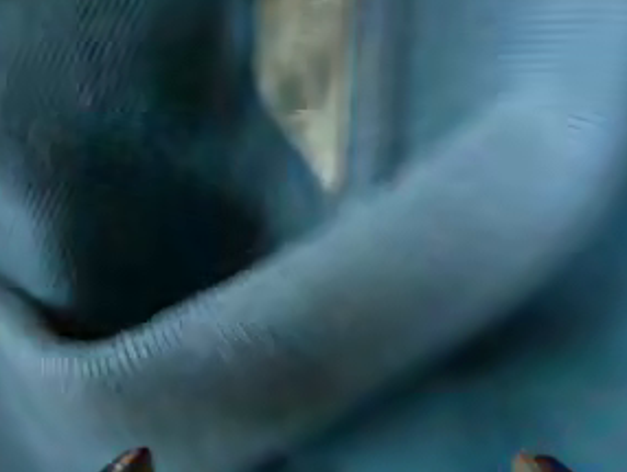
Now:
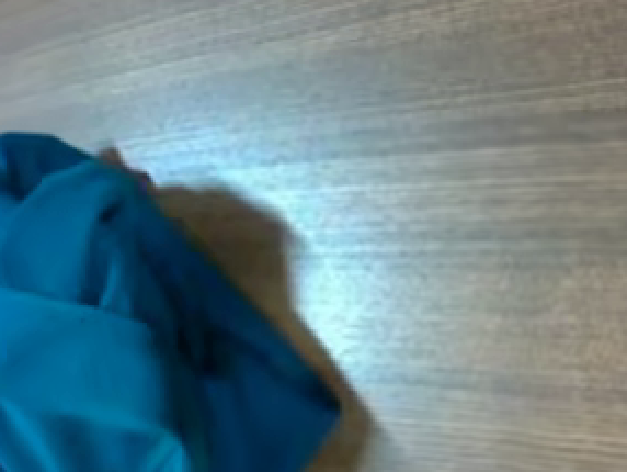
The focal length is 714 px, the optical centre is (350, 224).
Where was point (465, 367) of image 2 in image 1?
out of view
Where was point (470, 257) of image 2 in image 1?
out of view
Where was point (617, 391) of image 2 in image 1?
out of view
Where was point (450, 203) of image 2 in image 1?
out of view
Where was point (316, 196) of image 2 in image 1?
out of view
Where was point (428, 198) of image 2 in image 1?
out of view
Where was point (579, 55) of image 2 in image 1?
out of view
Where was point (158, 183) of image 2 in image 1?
out of view
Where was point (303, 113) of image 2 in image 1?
out of view
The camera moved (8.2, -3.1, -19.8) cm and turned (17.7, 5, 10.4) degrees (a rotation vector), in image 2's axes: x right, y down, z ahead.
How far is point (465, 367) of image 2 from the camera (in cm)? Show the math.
Match in image 1: out of view, so can't triangulate
Estimated depth ≈ 29.1 cm
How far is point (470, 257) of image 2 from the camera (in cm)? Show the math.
Match in image 1: out of view, so can't triangulate
Estimated depth ≈ 29.5 cm
